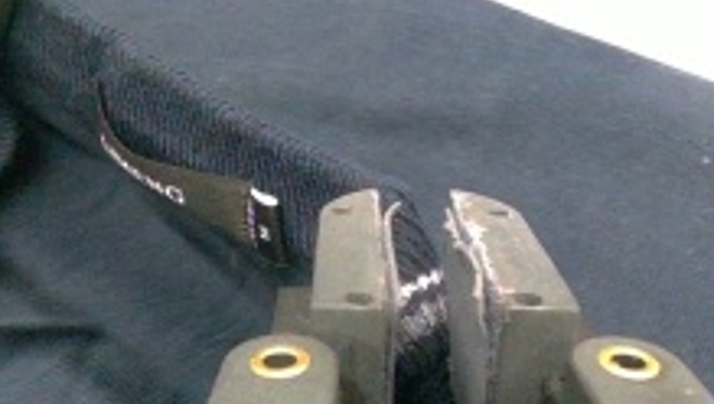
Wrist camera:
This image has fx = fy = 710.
sensor-to-pixel <60, 109> distance: 20.8 cm.
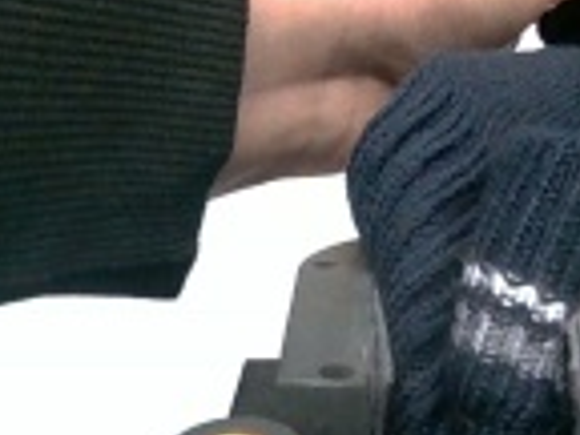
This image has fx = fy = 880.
sensor-to-pixel <275, 247> distance: 34.1 cm.
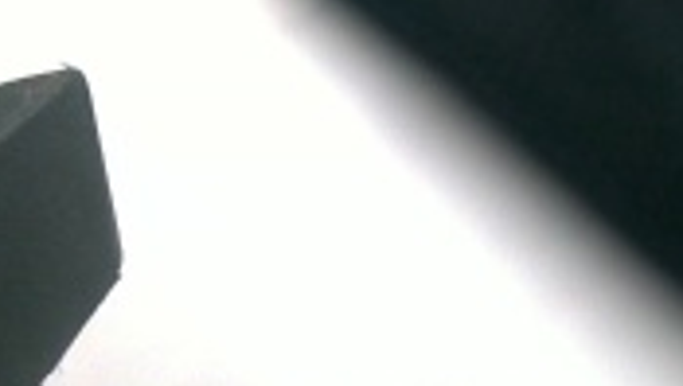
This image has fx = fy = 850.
sensor-to-pixel <442, 56> distance: 20.4 cm.
